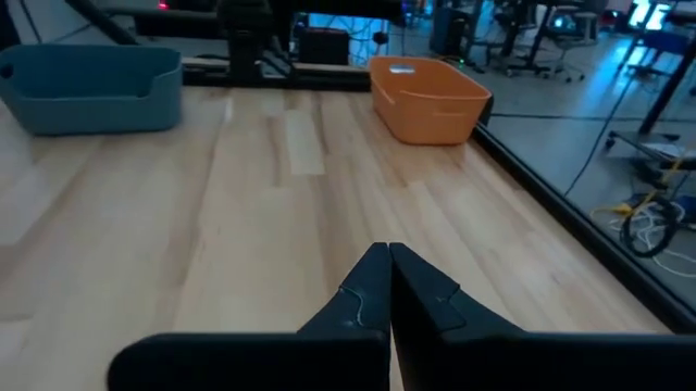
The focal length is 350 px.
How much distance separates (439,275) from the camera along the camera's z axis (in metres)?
0.082

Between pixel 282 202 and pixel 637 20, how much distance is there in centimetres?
611.1

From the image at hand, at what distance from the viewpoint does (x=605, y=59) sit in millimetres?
4948

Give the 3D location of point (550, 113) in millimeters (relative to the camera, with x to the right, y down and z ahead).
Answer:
(1869, -791, 3288)

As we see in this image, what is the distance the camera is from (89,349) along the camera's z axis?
22.5cm

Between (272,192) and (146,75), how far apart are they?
31.9cm

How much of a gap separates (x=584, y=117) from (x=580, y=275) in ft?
12.092

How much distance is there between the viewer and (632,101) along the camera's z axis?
371.9 cm

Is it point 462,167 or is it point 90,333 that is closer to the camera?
point 90,333

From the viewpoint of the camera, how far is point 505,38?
4406mm

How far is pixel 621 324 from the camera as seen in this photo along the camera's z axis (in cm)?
28.8

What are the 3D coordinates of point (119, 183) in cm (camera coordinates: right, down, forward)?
(-24.6, -1.6, 37.2)

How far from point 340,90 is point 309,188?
348 mm

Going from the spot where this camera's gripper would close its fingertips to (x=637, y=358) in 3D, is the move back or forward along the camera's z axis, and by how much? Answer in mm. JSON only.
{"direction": "back", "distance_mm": 74}

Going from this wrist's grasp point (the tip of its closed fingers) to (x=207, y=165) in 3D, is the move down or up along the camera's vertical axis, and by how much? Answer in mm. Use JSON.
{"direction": "up", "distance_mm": 57}

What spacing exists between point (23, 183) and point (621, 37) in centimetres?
621.6

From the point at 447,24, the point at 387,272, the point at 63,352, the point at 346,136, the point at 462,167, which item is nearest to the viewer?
the point at 387,272

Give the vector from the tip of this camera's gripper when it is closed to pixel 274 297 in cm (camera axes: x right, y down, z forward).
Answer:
(-7.0, 5.8, 16.5)

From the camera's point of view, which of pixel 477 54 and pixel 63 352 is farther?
pixel 477 54

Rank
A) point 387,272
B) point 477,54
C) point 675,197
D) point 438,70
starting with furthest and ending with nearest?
point 477,54
point 675,197
point 438,70
point 387,272

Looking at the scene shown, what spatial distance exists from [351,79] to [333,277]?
497 mm

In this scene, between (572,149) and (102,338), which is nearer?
(102,338)

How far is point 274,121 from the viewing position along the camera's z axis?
21.42 inches

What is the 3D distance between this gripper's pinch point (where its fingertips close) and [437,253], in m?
0.238

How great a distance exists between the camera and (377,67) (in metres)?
0.607

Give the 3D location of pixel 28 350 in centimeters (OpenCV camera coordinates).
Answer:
(-20.3, 9.6, 22.1)

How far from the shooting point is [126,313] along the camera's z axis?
249 millimetres
